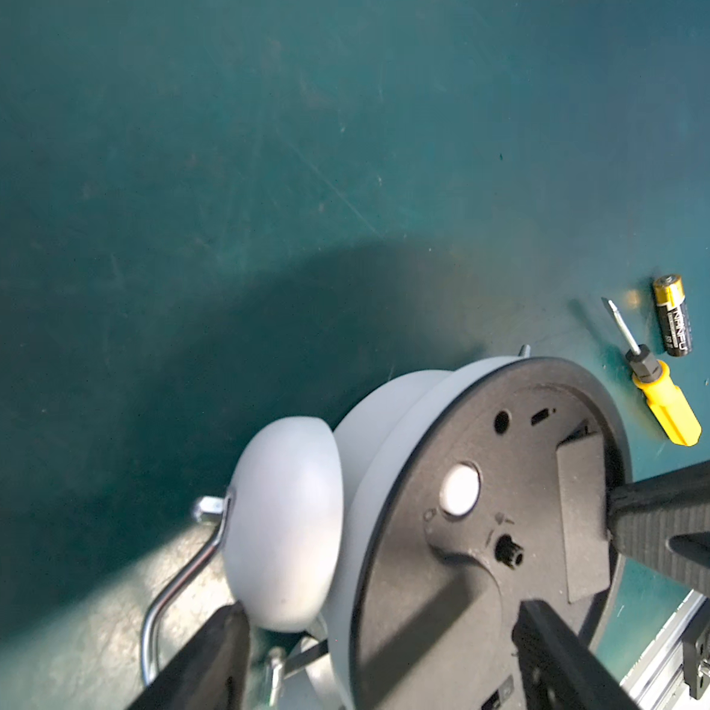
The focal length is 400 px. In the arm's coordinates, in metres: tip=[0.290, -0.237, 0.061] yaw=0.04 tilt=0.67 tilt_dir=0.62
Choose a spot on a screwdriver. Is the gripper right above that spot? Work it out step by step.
Screwdriver: at (665, 413)
Going straight down, the gripper lands at: (389, 604)
Gap right in the image ≈ 0.226 m
Gap up in the image ≈ 0.009 m
Image right, in the arm's axes = (cos(yaw), sin(yaw)) = (cos(0.04), sin(0.04)) = (0.999, 0.040)
Image up, in the arm's axes = (-sin(yaw), cos(yaw)) = (-0.040, 0.999)
Move = gap right × image right + gap up × image up = 0.226 × (0.999, 0.040) + 0.009 × (-0.040, 0.999) = (0.225, 0.018) m
Target = tip + move = (0.290, -0.237) + (0.225, 0.018) = (0.515, -0.219) m
Distance to move = √(0.225² + 0.018²) = 0.226 m
Lined up (within 0.02 m)? 0.226 ≥ 0.02, so no
